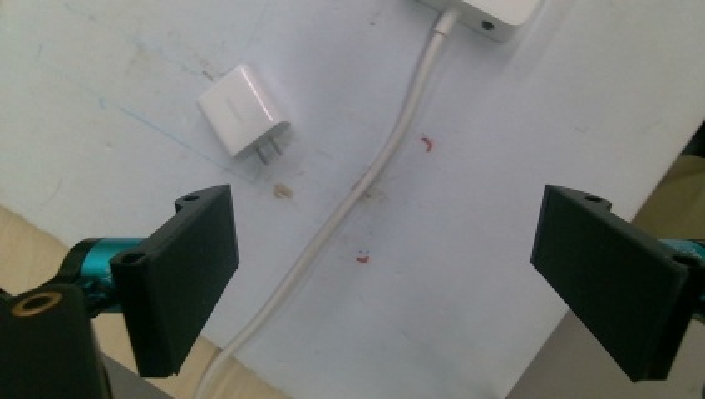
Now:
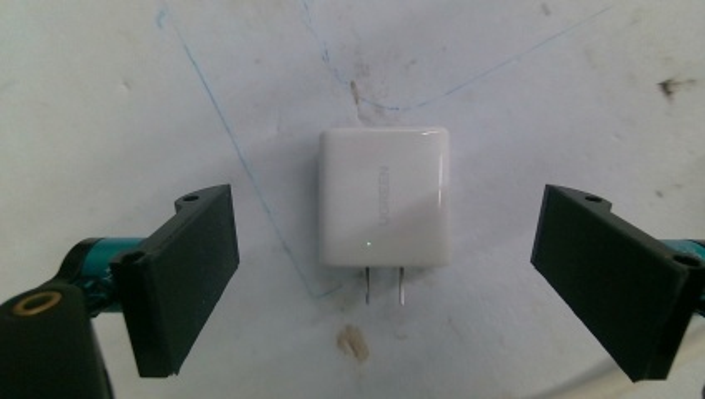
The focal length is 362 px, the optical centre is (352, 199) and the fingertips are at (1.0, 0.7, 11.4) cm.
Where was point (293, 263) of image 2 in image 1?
[233, 173]
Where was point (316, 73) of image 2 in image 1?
[185, 79]
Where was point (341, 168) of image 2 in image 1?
[212, 111]
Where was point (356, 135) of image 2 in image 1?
[210, 92]
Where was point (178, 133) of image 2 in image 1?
[146, 151]
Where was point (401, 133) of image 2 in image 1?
[227, 78]
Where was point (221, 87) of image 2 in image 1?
[150, 115]
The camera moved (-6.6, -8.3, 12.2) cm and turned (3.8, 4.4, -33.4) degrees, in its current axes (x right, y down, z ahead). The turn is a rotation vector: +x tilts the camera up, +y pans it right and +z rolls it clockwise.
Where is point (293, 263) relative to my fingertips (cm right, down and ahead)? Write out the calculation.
In image 1: (233, 173)
Lens distortion: small
With the camera's turn undone = (233, 173) rotated by (-3.8, -4.4, 33.4) degrees = (232, 125)
Shift in y = 125 - 263 = -138 px
Pixels from centre = 125 - 199 = -74 px
Depth = (focal length * move down - pixels from centre * move ahead) / shift = (362 * (-8.3) - (-74) * 12.2) / (-138) = (-3004.6 - (-902.8)) / (-138) = -2101.8 / (-138) = 15.2 cm
Right of the camera = (x - centre x) * depth / focal length = (293 - 352) * 15.2 / 362 = -2.5 cm
Down from the camera = (y - centre y) * depth / focal length = (263 - 199) * 15.2 / 362 = 2.7 cm
From the fingertips = (right, down, depth) - fingertips = (-2.5, 2.7, 15.2) - (1.0, 0.7, 11.4) = (-3.5, 2.0, 3.8) cm
Between the fingers? no
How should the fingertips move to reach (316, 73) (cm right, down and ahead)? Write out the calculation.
In image 1: (185, 79)
Lens distortion: small
With the camera's turn undone = (185, 79) rotated by (-3.8, -4.4, 33.4) degrees = (245, 21)
Shift in x = 245 - 316 = -71 px
Pixels from centre = 245 - 352 = -107 px
Depth = (focal length * move right - pixels from centre * move ahead) / shift = (362 * (-6.6) - (-107) * 12.2) / (-71) = (-2389.2 - (-1305.4)) / (-71) = -1083.8 / (-71) = 15.3 cm
Right of the camera = (x - centre x) * depth / focal length = (316 - 352) * 15.3 / 362 = -1.5 cm
Down from the camera = (y - centre y) * depth / focal length = (73 - 199) * 15.3 / 362 = -5.3 cm
From the fingertips = (right, down, depth) - fingertips = (-1.5, -5.3, 15.3) - (1.0, 0.7, 11.4) = (-2.5, -6.0, 3.9) cm
Between the fingers? no
